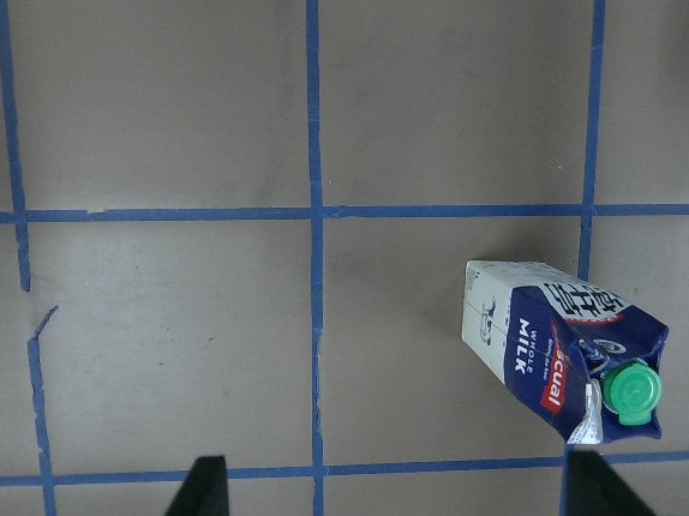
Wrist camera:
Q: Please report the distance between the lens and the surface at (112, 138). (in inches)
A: 18.1 inches
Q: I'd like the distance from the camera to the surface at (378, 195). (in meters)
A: 0.478 meters
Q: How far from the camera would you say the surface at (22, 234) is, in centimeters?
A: 47.0 centimeters
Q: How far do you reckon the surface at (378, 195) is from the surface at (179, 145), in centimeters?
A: 17.1 centimeters
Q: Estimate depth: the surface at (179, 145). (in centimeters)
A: 46.4 centimeters
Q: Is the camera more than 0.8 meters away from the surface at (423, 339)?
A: no
